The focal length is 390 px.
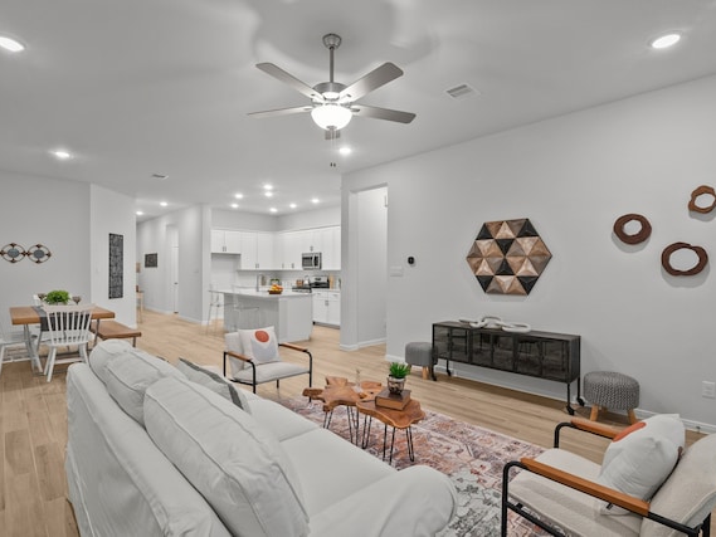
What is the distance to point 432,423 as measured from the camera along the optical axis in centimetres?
334

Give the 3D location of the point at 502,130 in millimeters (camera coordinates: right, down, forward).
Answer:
(1587, -1521, 4332)

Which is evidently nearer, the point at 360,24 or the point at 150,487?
the point at 150,487

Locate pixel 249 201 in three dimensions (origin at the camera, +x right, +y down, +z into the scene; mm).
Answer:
(-2422, -1488, 8676)

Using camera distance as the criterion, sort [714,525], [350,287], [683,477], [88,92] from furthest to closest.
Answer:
[350,287] > [88,92] > [714,525] > [683,477]

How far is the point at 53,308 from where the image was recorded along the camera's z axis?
13.8 ft

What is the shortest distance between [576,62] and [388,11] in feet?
5.15

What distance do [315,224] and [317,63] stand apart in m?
6.79

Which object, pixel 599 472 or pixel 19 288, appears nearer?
pixel 599 472

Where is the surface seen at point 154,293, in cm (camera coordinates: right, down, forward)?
(-596, 74, 1130)

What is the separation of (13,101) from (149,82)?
1.48 m

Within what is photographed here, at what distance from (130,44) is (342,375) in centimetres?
381

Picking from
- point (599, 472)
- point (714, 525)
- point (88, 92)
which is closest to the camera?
point (599, 472)

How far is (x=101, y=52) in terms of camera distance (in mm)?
2767

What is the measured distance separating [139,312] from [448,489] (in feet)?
38.0

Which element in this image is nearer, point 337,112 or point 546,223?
point 337,112

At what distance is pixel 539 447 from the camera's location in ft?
9.54

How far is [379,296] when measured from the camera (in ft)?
21.8

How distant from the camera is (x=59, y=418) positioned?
3352 mm

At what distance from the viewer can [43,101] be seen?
3.53 metres

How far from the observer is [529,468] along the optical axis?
1.55m

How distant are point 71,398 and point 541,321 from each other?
401 centimetres

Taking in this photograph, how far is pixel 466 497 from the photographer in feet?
7.42
